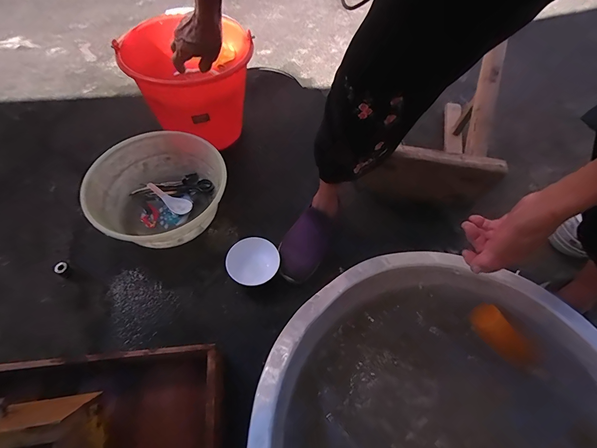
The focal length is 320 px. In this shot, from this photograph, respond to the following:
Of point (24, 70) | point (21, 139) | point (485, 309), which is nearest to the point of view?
point (485, 309)

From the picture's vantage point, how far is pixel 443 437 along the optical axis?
487 mm

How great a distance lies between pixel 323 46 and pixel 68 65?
1.005m

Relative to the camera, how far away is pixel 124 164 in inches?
32.80

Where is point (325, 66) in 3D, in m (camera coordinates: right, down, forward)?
(0.106, -0.616, 1.266)

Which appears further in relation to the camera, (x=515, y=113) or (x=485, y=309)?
(x=515, y=113)

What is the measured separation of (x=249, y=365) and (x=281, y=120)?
2.493 ft

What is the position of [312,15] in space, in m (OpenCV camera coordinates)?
(0.066, -0.957, 1.487)

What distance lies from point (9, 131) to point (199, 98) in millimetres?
750

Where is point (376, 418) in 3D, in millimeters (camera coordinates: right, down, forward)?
(121, 299, 498)

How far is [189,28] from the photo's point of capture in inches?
20.10

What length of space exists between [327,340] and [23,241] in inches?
31.78

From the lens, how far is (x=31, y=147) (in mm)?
1024

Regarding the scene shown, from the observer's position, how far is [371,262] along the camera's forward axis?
59.6cm

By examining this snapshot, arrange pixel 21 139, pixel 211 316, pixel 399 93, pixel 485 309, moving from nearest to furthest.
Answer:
1. pixel 399 93
2. pixel 485 309
3. pixel 211 316
4. pixel 21 139

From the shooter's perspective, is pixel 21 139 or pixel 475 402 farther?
pixel 21 139

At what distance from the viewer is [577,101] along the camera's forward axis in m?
1.126

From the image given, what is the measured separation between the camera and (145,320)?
2.251 feet

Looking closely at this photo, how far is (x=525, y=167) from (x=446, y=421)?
0.852 metres

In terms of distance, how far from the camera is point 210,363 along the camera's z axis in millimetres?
562

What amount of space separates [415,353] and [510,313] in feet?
0.614

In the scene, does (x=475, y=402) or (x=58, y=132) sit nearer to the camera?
(x=475, y=402)

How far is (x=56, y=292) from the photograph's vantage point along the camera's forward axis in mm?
742
